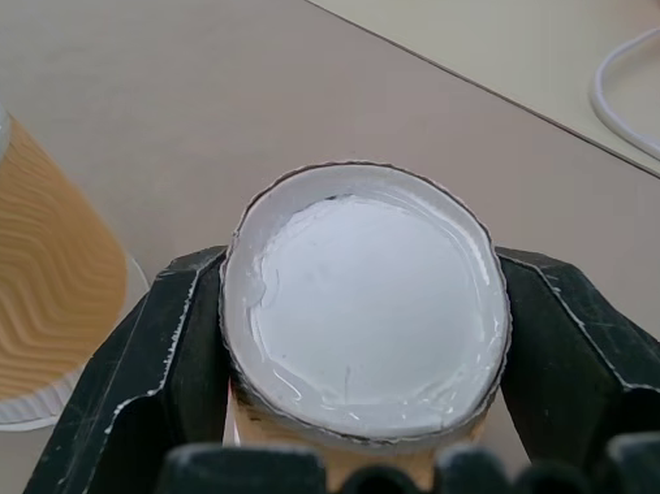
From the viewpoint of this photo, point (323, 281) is 0.085 m away.
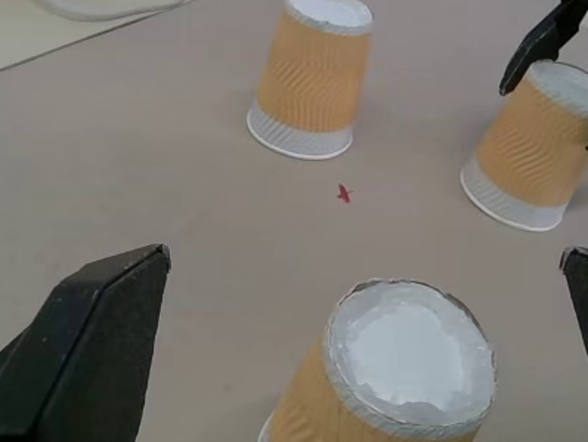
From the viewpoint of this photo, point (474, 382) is 0.162 m away.
